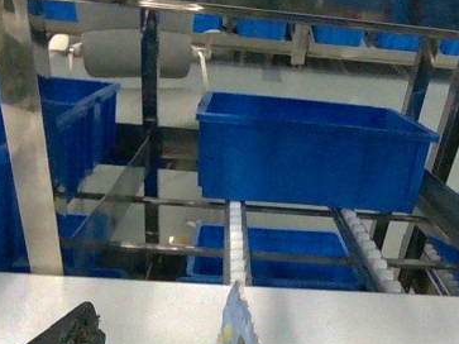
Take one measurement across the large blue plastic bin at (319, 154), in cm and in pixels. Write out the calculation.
Actual span: about 43.9 cm
Endpoints: (200, 143), (424, 164)
Apparent span = sqrt((424 - 200)^2 + (164 - 143)^2) = 225 px
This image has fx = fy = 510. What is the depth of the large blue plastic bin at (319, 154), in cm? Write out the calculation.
Distance = focal length * actual span / apparent span = 510 * 43.9 / 225 = 99.5 cm
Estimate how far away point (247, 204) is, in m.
1.11
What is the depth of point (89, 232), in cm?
72.2
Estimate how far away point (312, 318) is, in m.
0.56
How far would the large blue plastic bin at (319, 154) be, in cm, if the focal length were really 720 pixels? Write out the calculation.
Distance = focal length * actual span / apparent span = 720 * 43.9 / 225 = 140.5 cm
